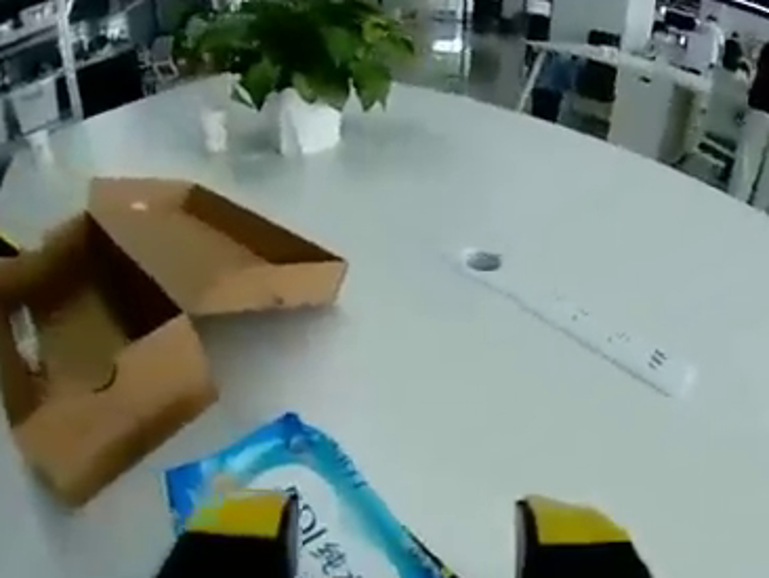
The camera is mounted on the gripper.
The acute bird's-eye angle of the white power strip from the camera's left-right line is 48 degrees.
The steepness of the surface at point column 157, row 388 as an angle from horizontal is 90 degrees.
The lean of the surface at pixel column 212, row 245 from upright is 63 degrees.
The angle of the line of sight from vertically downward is 53 degrees.
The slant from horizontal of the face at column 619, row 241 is 0 degrees.
